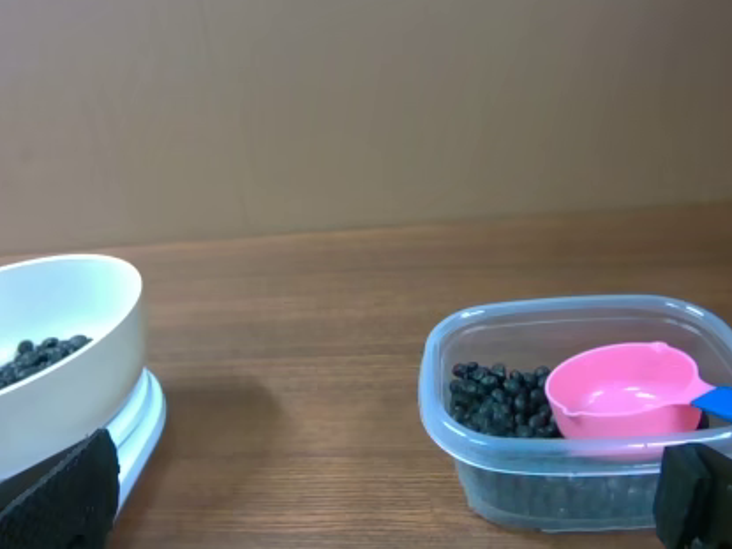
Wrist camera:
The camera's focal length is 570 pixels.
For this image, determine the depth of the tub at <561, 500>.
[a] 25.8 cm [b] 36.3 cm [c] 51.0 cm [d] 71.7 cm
a
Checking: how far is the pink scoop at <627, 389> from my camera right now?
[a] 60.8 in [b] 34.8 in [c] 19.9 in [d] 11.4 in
d
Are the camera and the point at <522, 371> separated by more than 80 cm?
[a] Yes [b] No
b
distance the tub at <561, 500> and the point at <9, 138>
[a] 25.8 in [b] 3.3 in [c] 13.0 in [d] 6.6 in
a
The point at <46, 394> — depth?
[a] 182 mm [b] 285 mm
b
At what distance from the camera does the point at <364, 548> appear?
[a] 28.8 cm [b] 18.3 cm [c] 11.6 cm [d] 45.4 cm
a
